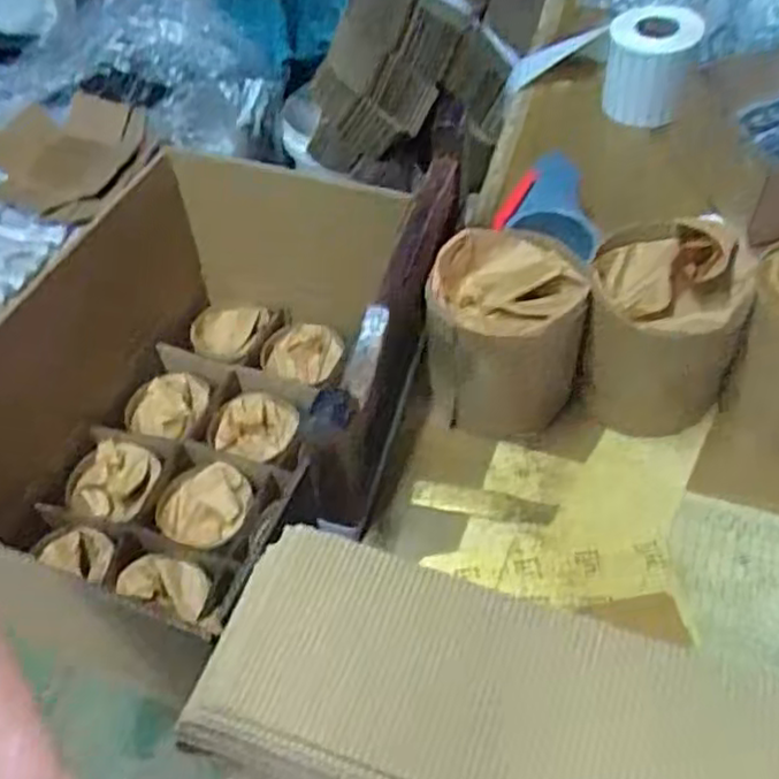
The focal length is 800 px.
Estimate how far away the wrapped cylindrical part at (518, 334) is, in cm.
58.6
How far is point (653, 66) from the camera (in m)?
0.783
